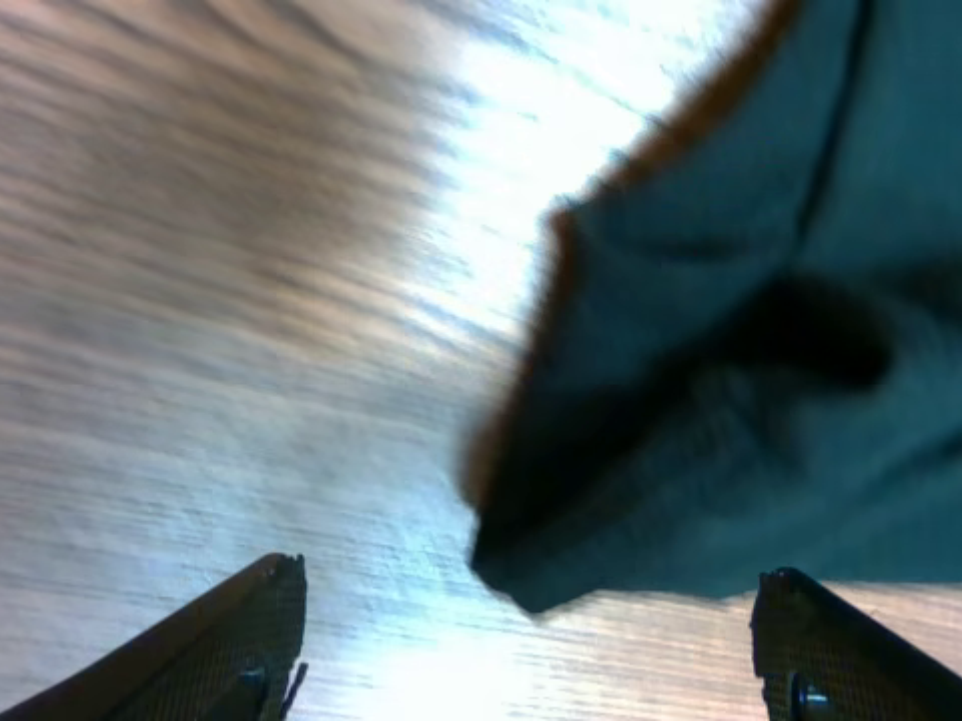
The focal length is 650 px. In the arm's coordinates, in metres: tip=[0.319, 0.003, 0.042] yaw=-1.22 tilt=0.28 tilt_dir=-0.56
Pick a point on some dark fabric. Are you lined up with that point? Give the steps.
Dark fabric: at (850, 397)
Spot straight below the gripper: (480, 447)
Gap right in the image: about 0.074 m
Gap up in the image: about 0.014 m
Image right, in the arm's axes = (cos(yaw), sin(yaw)) = (cos(-1.22), sin(-1.22)) = (0.344, -0.939)
Image up, in the arm's axes = (-sin(yaw), cos(yaw)) = (0.939, 0.344)
Move = gap right * image right + gap up * image up = 0.074 * (0.344, -0.939) + 0.014 * (0.939, 0.344) = (0.039, -0.065) m
Target = tip + move = (0.319, 0.003) + (0.039, -0.065) = (0.358, -0.062) m
Distance to move = sqrt(0.039^2 + (-0.065)^2) = 0.076 m
Lined up (within 0.02 m)? 0.076 >= 0.02, so no
